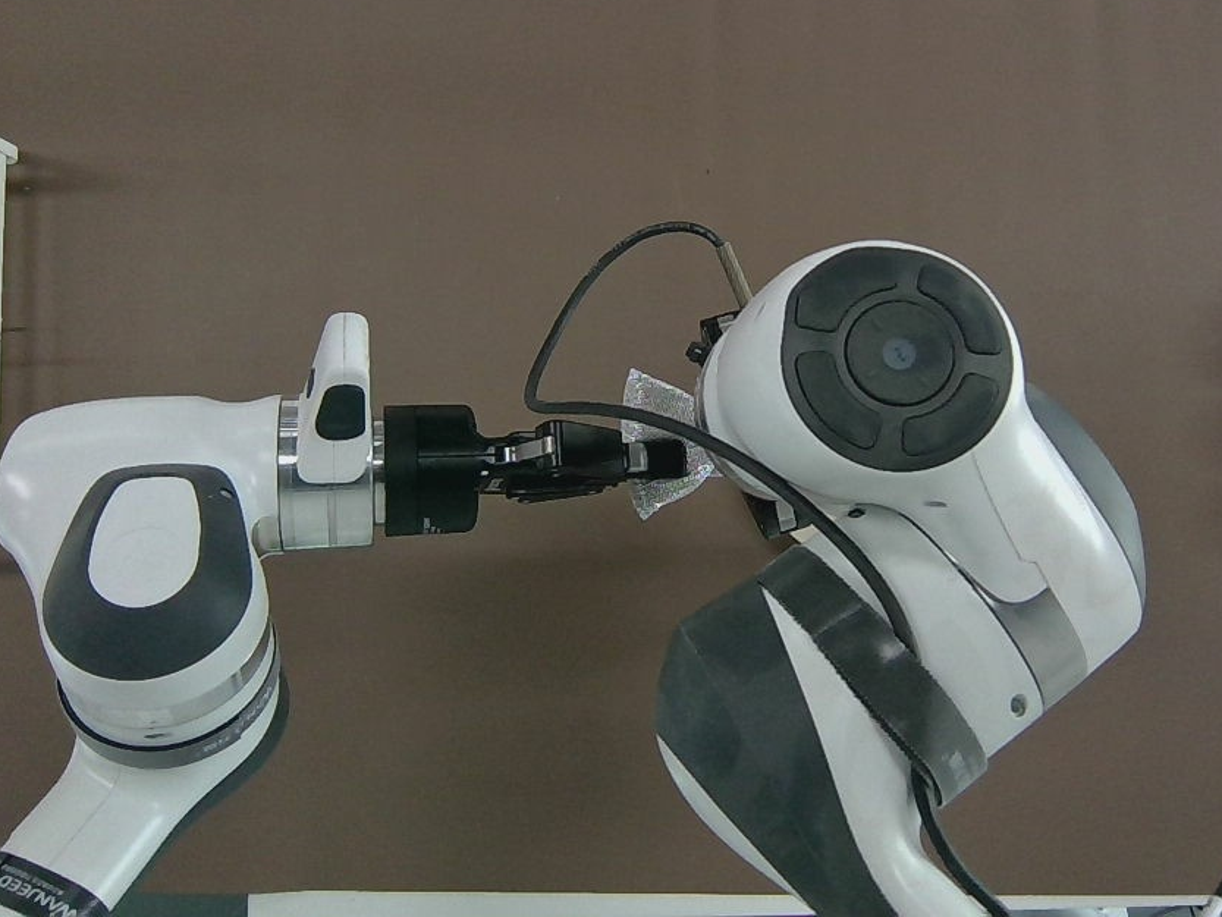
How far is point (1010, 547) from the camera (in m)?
0.311
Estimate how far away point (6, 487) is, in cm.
48.2
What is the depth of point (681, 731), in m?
0.324
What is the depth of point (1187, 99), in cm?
88.5
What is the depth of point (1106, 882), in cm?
81.3
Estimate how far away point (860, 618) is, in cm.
31.9
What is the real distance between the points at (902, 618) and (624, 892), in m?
0.612
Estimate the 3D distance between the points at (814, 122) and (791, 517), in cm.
45.7
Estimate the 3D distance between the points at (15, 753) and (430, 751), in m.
0.336
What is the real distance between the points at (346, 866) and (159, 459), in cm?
47.2
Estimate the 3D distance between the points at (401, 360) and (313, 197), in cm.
16.5
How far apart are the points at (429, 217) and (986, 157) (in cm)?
49.2
